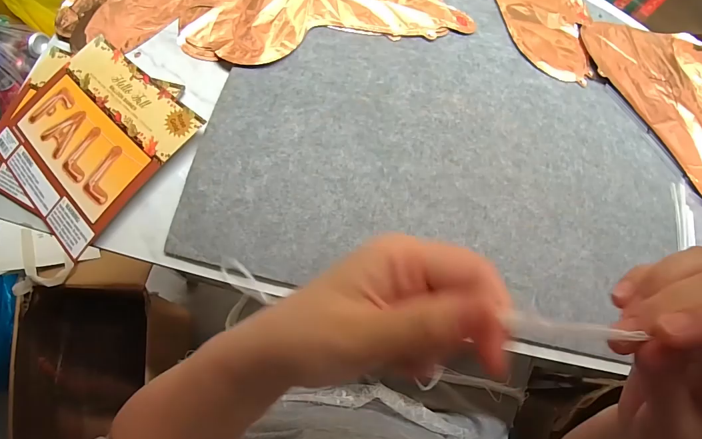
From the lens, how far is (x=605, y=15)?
0.503m

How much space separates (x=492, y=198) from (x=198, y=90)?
0.291 m

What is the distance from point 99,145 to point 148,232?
102mm

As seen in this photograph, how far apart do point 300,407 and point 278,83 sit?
345 mm

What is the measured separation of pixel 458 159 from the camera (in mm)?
363

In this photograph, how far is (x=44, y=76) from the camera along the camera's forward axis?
33.5 cm

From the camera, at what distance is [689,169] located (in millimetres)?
430

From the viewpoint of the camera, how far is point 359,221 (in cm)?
33.3

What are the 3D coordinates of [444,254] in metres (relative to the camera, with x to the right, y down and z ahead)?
(0.039, 0.014, 0.168)

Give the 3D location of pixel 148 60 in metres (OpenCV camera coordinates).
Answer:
(-0.207, -0.171, 0.365)

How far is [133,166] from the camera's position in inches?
12.39

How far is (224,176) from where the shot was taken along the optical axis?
327 mm

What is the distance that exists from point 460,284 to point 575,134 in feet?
1.107

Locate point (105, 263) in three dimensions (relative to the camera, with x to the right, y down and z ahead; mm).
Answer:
(-428, 64, 621)

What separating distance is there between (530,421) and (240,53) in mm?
705

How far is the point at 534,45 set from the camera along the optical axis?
0.433m

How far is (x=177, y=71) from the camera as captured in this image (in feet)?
1.194
